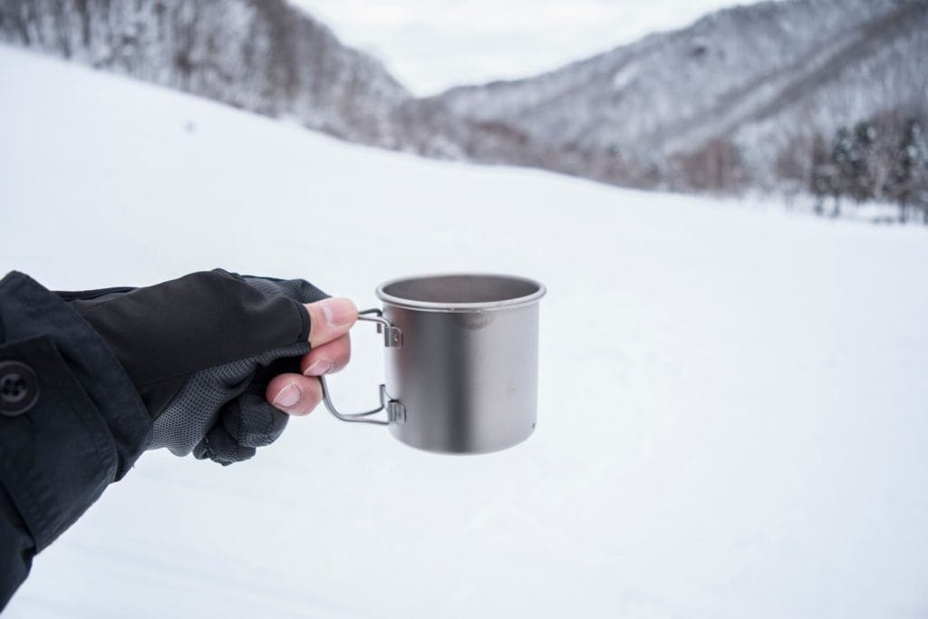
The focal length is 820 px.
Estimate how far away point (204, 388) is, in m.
0.42
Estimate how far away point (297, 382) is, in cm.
44.6
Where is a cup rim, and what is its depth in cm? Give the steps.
Location: (461, 305)
Edge pixels: (378, 294), (546, 291)
Span in the image = √((546 − 378)² + (294 − 291)²) = 168 px
Actual span ≈ 8.2 cm
Distance = focal length × actual span ÷ span in the image = 820 × 8.2 ÷ 168 = 40.0 cm
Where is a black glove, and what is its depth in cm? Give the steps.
Location: (205, 354)
Edge pixels: (59, 294), (298, 372)
Span in the image = √((298 − 59)² + (372 − 294)²) = 251 px
Actual span ≈ 12.4 cm
Distance = focal length × actual span ÷ span in the image = 820 × 12.4 ÷ 251 = 40.5 cm
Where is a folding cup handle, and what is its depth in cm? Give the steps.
Location: (385, 399)
Edge pixels: (365, 422), (382, 312)
Span in the image = √((382 − 365)² + (422 − 312)²) = 111 px
Actual span ≈ 5.8 cm
Distance = focal length × actual span ÷ span in the image = 820 × 5.8 ÷ 111 = 42.8 cm
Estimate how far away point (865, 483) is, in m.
0.57
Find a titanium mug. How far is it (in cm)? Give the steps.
Location: (458, 361)
Edge pixels: (426, 450), (488, 275)
Span in the image = √((488 − 426)² + (450 − 275)²) = 186 px
Actual span ≈ 9.3 cm
Distance = focal length × actual span ÷ span in the image = 820 × 9.3 ÷ 186 = 41.0 cm
